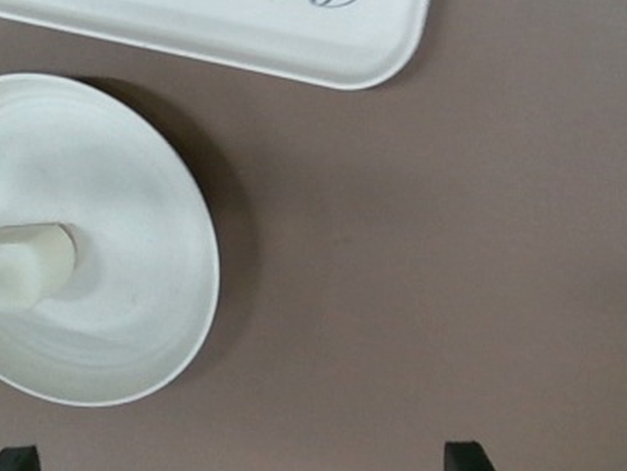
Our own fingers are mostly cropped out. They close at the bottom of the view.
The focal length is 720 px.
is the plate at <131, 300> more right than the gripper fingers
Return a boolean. false
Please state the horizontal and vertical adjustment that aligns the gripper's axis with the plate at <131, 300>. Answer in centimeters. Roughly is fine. left by 8 centimeters, down by 3 centimeters
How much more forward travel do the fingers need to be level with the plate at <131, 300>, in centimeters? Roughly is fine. 26 centimeters
